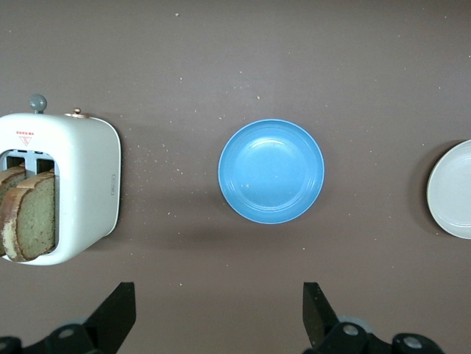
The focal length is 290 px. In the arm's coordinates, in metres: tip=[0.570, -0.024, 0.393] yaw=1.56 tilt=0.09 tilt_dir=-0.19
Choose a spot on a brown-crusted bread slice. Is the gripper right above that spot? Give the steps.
Brown-crusted bread slice: at (28, 206)
Spot straight below the gripper: (235, 175)
Offset right in the picture: about -0.253 m
Offset up in the picture: about 0.002 m
Picture right, in the arm's axes = (cos(yaw), sin(yaw)) = (cos(1.56), sin(1.56)) = (0.011, 1.000)
Picture up, in the arm's axes = (-sin(yaw), cos(yaw)) = (-1.000, 0.011)
Move = offset right * picture right + offset up * picture up = -0.253 * (0.011, 1.000) + 0.002 * (-1.000, 0.011) = (-0.005, -0.253) m
Goal = tip + move = (0.570, -0.024) + (-0.005, -0.253) = (0.565, -0.277) m
Distance to move = sqrt((-0.005)^2 + (-0.253)^2) = 0.253 m
Lined up (within 0.02 m)? 0.253 >= 0.02, so no
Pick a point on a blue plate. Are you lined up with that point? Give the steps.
Blue plate: at (270, 161)
Spot straight below the gripper: (235, 175)
Offset right in the picture: about 0.067 m
Offset up in the picture: about 0.025 m
Picture right, in the arm's axes = (cos(yaw), sin(yaw)) = (cos(1.56), sin(1.56)) = (0.011, 1.000)
Picture up, in the arm's axes = (-sin(yaw), cos(yaw)) = (-1.000, 0.011)
Move = offset right * picture right + offset up * picture up = 0.067 * (0.011, 1.000) + 0.025 * (-1.000, 0.011) = (-0.024, 0.067) m
Goal = tip + move = (0.570, -0.024) + (-0.024, 0.067) = (0.546, 0.043) m
Distance to move = sqrt((-0.024)^2 + 0.067^2) = 0.071 m
Lined up (within 0.02 m)? 0.071 >= 0.02, so no
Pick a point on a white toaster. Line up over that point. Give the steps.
White toaster: at (77, 144)
Spot straight below the gripper: (235, 175)
Offset right in the picture: about -0.222 m
Offset up in the picture: about 0.074 m
Picture right, in the arm's axes = (cos(yaw), sin(yaw)) = (cos(1.56), sin(1.56)) = (0.011, 1.000)
Picture up, in the arm's axes = (-sin(yaw), cos(yaw)) = (-1.000, 0.011)
Move = offset right * picture right + offset up * picture up = -0.222 * (0.011, 1.000) + 0.074 * (-1.000, 0.011) = (-0.076, -0.221) m
Goal = tip + move = (0.570, -0.024) + (-0.076, -0.221) = (0.494, -0.245) m
Distance to move = sqrt((-0.076)^2 + (-0.221)^2) = 0.234 m
Lined up before the move (within 0.02 m)? 0.234 >= 0.02, so no
